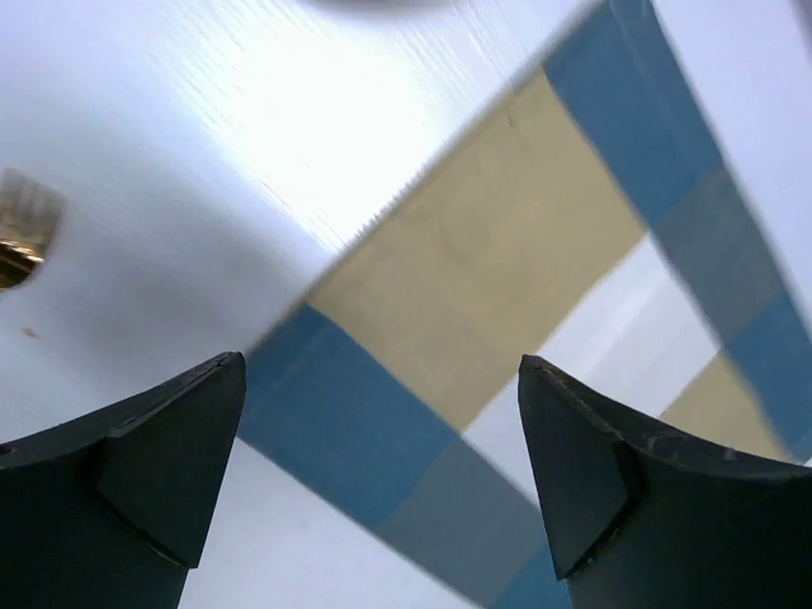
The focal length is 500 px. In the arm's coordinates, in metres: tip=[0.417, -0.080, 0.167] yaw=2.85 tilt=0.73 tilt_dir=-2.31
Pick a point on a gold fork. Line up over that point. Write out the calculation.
Gold fork: at (32, 206)
Spot straight below the gripper: (295, 278)
Gap right in the image: about -0.125 m
Gap up in the image: about 0.044 m
Image right, in the arm's axes = (cos(yaw), sin(yaw)) = (cos(2.85), sin(2.85)) = (-0.958, 0.287)
Image up, in the arm's axes = (-sin(yaw), cos(yaw)) = (-0.287, -0.958)
Move = gap right * image right + gap up * image up = -0.125 * (-0.958, 0.287) + 0.044 * (-0.287, -0.958) = (0.107, -0.078) m
New position = tip + move = (0.417, -0.080) + (0.107, -0.078) = (0.524, -0.158) m
Length of the move = sqrt(0.107^2 + (-0.078)^2) = 0.132 m
Lined up before moving (within 0.02 m)? 0.132 >= 0.02, so no
